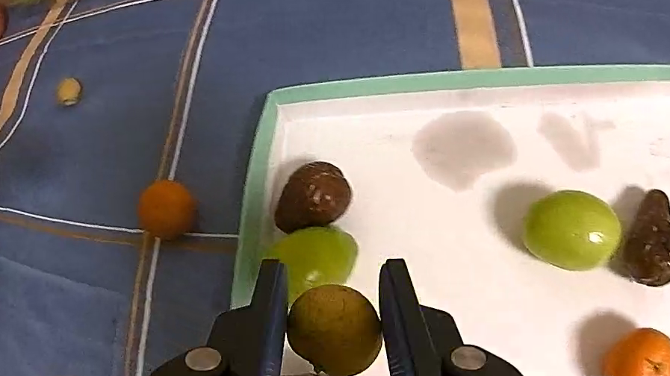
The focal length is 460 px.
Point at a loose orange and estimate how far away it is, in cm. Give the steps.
Location: (166, 208)
Opposite edges: (167, 179), (167, 241)
Apparent span = 241 - 179 = 62 px
Actual span ≈ 3.7 cm
Depth = focal length * actual span / apparent span = 460 * 3.7 / 62 = 27.5 cm
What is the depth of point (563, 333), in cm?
19.6
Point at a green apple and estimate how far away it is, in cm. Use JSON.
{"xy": [320, 253], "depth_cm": 21.5}
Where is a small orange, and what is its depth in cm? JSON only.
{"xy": [641, 365], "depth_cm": 15.3}
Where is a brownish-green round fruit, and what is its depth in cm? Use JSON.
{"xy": [335, 331], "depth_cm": 10.7}
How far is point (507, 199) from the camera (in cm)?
23.7
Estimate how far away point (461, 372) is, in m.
0.071
